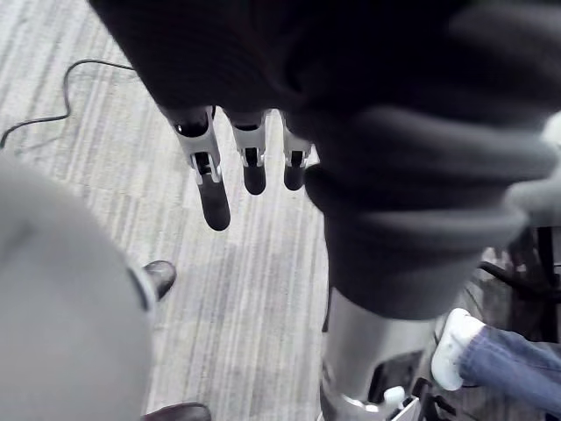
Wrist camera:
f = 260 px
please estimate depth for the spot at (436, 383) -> About 0.805 m.
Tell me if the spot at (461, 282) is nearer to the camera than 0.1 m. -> Yes.
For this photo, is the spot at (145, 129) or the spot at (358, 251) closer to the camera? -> The spot at (358, 251).
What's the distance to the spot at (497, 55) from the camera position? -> About 0.045 m.
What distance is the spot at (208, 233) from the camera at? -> About 0.593 m.
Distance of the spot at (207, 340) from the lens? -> About 0.579 m.
